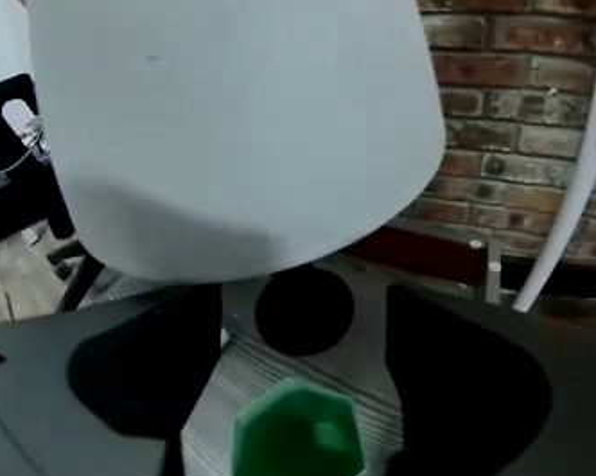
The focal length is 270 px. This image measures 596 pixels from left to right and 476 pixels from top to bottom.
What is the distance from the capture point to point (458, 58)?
1.035ft

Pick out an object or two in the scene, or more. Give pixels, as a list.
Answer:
- shade [218,20]
- green hexagonal cup [295,449]

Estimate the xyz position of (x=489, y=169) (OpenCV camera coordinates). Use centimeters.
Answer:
(34.9, -10.5, 42.2)

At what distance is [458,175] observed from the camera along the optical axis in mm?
461

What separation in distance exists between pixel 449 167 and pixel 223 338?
46.2 centimetres

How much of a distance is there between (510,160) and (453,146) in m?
0.11

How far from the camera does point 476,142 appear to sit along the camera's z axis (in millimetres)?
400

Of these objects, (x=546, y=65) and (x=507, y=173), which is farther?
(x=507, y=173)

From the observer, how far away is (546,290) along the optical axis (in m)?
0.53

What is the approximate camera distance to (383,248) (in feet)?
0.95

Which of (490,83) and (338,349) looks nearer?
(338,349)

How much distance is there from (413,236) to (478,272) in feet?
0.23

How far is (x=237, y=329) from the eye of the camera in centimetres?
28.4

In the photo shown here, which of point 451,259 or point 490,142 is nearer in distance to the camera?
point 451,259

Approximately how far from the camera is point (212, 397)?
238 millimetres

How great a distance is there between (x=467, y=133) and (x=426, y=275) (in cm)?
28.8

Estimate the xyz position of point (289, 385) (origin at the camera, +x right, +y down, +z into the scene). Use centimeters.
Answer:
(-0.5, 8.4, 15.6)

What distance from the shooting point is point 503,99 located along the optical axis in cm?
32.7
